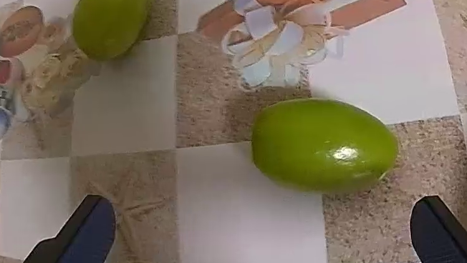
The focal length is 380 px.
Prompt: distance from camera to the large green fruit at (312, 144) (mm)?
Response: 134 mm

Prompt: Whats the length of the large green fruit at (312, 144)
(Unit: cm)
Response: 5.5 cm

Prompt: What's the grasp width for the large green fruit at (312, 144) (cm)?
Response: 3.4 cm

